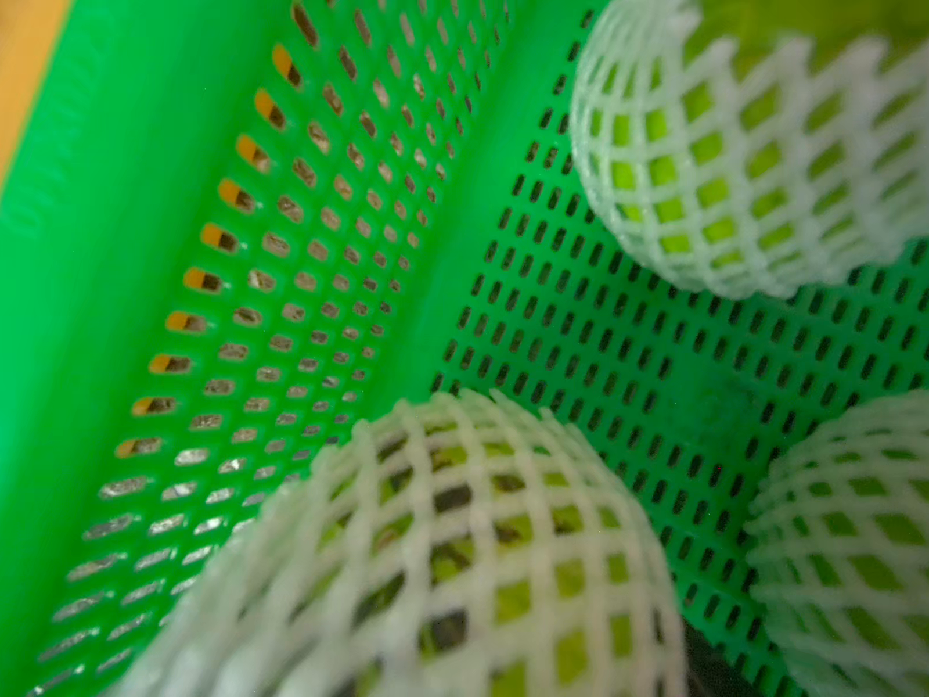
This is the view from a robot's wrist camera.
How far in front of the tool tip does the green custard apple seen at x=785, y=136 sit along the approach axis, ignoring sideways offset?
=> 0.6 cm.
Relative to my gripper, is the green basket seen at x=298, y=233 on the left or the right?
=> Left.
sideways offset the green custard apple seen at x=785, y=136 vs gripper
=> Right: 5.3 cm.
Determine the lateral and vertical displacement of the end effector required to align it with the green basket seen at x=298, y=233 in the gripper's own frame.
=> Left: 2.9 cm / up: 7.3 cm.
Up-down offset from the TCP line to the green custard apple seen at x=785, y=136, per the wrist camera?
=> Up: 8.9 cm.
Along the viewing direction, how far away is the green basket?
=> 8.0 cm.
